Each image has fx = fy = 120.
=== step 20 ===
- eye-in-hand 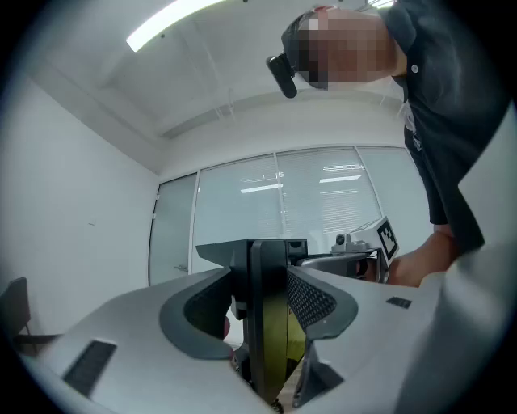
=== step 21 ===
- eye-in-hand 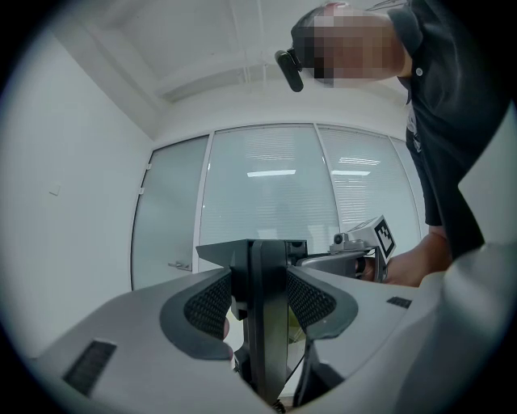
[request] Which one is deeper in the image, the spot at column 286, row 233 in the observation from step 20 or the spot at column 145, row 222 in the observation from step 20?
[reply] The spot at column 145, row 222 in the observation from step 20 is further away.
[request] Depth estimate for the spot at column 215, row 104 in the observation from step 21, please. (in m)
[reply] 1.31 meters, roughly.
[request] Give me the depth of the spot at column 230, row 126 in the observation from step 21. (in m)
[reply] Estimated at 1.13 meters.
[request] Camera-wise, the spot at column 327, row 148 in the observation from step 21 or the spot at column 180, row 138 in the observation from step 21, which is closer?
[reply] The spot at column 327, row 148 in the observation from step 21 is in front.
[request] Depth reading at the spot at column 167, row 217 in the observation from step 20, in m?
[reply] Maybe 1.59 meters.
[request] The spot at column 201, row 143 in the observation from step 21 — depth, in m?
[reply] The depth is 1.16 meters.
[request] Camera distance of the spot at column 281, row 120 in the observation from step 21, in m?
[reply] About 1.08 meters from the camera.
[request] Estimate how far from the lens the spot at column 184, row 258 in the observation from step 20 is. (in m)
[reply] About 1.33 meters.
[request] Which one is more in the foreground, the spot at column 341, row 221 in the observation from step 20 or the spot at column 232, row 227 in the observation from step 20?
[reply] Looks like the spot at column 341, row 221 in the observation from step 20.
